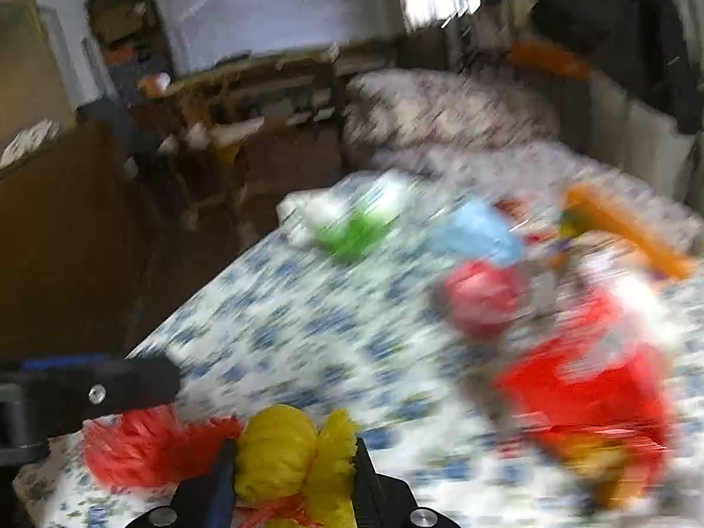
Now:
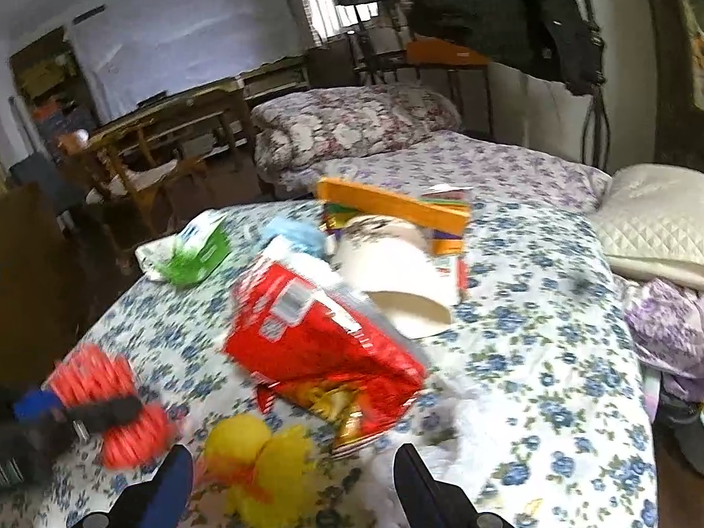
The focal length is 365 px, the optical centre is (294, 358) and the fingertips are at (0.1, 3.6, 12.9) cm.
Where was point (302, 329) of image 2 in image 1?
[618, 374]
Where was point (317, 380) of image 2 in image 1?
[593, 432]
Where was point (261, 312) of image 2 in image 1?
[571, 345]
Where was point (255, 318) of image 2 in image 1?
[560, 351]
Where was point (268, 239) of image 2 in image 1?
[465, 226]
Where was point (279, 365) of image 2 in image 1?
[567, 410]
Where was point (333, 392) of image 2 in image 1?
[607, 449]
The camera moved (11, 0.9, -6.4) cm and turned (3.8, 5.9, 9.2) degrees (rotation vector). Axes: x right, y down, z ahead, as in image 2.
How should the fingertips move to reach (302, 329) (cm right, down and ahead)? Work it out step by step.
In image 1: (618, 374)
Lens distortion: too large to triangulate
Depth by eye ≈ 17.8 cm
Right of the camera = (x − centre x) × depth ÷ focal length = (302 − 294) × 17.8 ÷ 365 = 0.4 cm
Down from the camera = (y − centre y) × depth ÷ focal length = (329 − 358) × 17.8 ÷ 365 = -1.4 cm
Offset = (right, down, depth) − fingertips = (0.4, -1.4, 17.8) − (0.1, 3.6, 12.9) = (0.3, -5.0, 4.9) cm
Would closing now pinch that exact spot? no
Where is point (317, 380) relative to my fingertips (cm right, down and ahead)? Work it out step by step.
In image 1: (593, 432)
Lens distortion: too large to triangulate
Depth by eye ≈ 18.9 cm
Right of the camera = (x − centre x) × depth ÷ focal length = (317 − 294) × 18.9 ÷ 365 = 1.2 cm
Down from the camera = (y − centre y) × depth ÷ focal length = (380 − 358) × 18.9 ÷ 365 = 1.1 cm
Offset = (right, down, depth) − fingertips = (1.2, 1.1, 18.9) − (0.1, 3.6, 12.9) = (1.1, -2.5, 6.0) cm
Would closing now pinch that exact spot? no
